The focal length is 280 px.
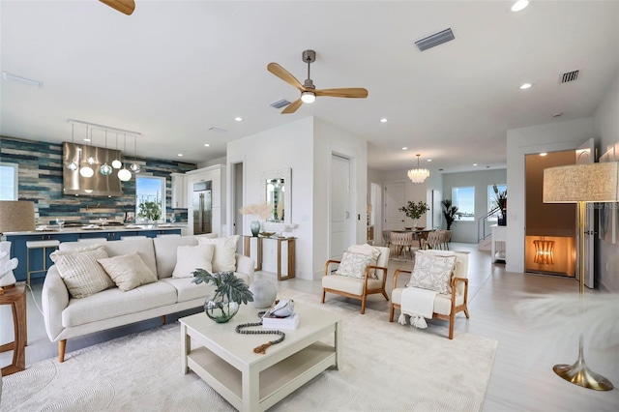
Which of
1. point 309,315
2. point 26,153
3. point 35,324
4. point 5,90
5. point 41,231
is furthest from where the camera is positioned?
point 26,153

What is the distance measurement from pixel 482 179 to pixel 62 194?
14059 millimetres

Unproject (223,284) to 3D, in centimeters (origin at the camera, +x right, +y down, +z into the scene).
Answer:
(-65, 60, 215)

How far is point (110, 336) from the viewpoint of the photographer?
291cm

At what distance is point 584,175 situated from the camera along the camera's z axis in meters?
2.14

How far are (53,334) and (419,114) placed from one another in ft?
18.6

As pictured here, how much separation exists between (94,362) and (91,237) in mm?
4320

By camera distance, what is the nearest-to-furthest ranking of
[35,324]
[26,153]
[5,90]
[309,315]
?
[309,315]
[35,324]
[5,90]
[26,153]

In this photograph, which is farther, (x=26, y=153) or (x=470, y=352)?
(x=26, y=153)

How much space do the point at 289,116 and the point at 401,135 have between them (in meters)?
2.82

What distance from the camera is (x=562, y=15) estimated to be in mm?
2525

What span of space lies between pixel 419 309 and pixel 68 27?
4505 millimetres

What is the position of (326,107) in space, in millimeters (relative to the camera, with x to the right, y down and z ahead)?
(290, -1681, 4824)

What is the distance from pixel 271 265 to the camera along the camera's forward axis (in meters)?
5.88

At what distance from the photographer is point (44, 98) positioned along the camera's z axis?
4.36 metres

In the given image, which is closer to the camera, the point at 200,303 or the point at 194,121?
the point at 200,303

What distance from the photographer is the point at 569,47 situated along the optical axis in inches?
118

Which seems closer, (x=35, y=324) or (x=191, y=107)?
(x=35, y=324)

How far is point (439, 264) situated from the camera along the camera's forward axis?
10.8 ft

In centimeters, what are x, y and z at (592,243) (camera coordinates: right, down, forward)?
(478, 63, 476)

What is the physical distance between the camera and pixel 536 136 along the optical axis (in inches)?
225

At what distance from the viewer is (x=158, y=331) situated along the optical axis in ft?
9.98

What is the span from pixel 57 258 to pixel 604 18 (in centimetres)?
561
